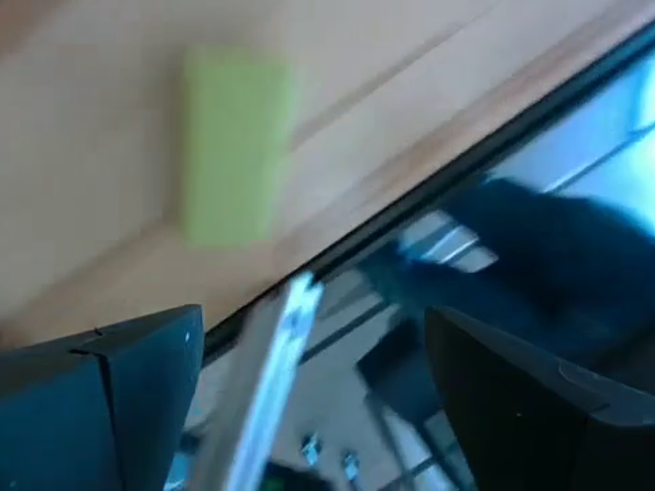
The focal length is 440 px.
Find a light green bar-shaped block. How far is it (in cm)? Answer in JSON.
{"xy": [239, 83], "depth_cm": 13.7}
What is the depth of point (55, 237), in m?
0.149
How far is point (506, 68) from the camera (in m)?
0.174
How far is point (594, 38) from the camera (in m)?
0.181
